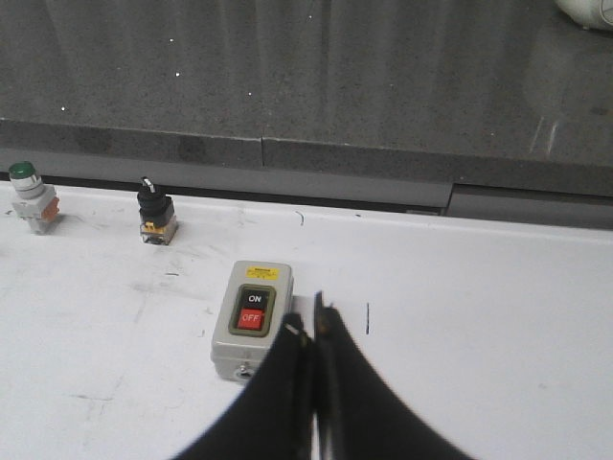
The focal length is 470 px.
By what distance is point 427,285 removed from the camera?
478 millimetres

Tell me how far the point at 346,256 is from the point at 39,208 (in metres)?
0.330

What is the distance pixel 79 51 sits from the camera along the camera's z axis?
0.695 metres

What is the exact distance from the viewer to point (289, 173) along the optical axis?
1.821 ft

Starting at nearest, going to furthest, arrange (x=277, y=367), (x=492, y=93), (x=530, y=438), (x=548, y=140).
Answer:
(x=277, y=367) < (x=530, y=438) < (x=548, y=140) < (x=492, y=93)

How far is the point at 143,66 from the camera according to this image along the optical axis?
0.654m

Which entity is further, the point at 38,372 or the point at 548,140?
the point at 548,140

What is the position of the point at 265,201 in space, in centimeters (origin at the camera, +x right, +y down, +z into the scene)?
(-5.6, -2.3, 58.6)

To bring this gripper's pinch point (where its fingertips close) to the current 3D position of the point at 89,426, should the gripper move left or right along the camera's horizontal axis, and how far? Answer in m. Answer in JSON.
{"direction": "left", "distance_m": 0.170}

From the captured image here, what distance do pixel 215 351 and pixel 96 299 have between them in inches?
6.33

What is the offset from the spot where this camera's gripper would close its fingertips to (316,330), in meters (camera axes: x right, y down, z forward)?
(0.001, -0.009, -0.019)

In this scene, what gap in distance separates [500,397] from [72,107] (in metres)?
0.545

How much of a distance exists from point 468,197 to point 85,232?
439 mm

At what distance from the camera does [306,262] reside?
0.501 meters

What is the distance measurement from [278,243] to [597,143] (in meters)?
0.367

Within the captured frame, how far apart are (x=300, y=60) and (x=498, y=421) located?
52.0cm

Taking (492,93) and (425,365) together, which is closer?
(425,365)

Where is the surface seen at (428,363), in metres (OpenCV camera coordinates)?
(0.103, 0.125, 0.409)

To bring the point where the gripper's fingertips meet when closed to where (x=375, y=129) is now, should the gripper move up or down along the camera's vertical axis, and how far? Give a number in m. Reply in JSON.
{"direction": "up", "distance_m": 0.134}

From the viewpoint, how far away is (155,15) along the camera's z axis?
0.822 metres

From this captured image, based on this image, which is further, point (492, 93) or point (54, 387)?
point (492, 93)

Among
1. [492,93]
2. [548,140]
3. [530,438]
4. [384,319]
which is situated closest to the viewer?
[530,438]

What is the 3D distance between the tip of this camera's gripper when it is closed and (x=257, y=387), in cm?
4.0

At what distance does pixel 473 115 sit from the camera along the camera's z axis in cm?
55.9

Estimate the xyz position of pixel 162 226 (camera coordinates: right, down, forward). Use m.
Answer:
(-0.158, 0.007, 0.503)

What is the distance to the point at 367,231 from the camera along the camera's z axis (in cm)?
53.9

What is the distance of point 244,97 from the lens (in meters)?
0.586
